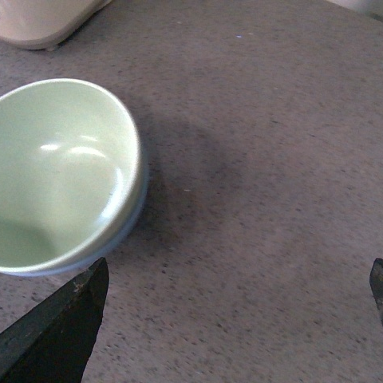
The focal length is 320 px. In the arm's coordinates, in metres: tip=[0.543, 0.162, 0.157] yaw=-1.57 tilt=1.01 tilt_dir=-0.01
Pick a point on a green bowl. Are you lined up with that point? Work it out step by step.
Green bowl: at (40, 171)
Going straight down, the gripper lands at: (214, 322)
Error right in the image ≈ -0.145 m
Error up in the image ≈ 0.112 m
Image right, in the arm's axes = (cos(yaw), sin(yaw)) = (cos(-1.57), sin(-1.57)) = (0.001, -1.000)
Image up, in the arm's axes = (-sin(yaw), cos(yaw)) = (1.000, 0.001)
Move = error right * image right + error up * image up = -0.145 * (0.001, -1.000) + 0.112 * (1.000, 0.001) = (0.112, 0.145) m
Target = tip + move = (0.543, 0.162) + (0.112, 0.145) = (0.655, 0.307) m
Length of the move = sqrt(0.112^2 + 0.145^2) = 0.183 m
Lined up (within 0.02 m)? 0.183 >= 0.02, so no
